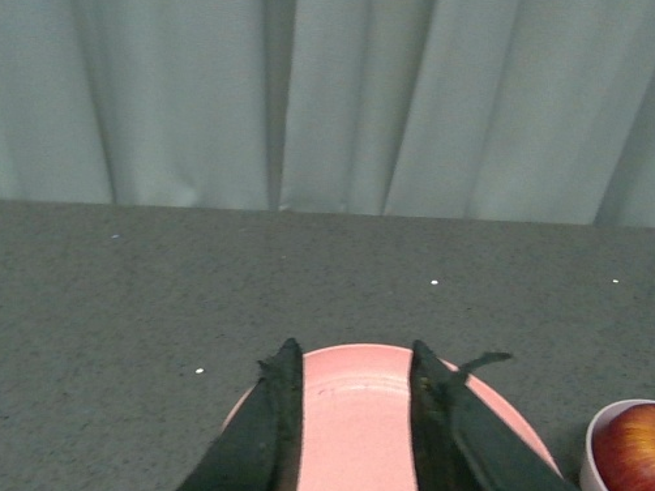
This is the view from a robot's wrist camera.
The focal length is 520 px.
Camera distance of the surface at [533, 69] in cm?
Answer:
54.9
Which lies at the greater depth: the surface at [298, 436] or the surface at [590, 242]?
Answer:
surface at [590, 242]
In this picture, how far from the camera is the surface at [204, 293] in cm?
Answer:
49.0
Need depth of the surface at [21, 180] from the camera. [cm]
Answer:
59.0
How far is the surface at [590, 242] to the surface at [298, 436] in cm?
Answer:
63.6
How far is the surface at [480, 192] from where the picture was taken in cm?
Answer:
63.3
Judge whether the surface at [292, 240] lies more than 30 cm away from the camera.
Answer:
Yes
